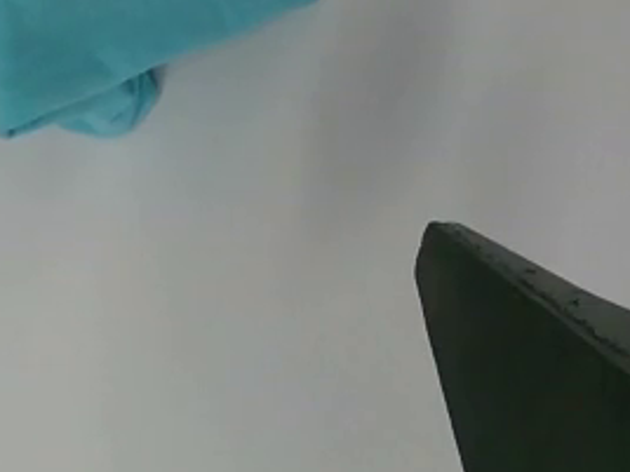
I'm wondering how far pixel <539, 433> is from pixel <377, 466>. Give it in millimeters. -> Around 267 mm.
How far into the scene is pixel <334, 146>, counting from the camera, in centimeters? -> 36.2 cm, roughly.
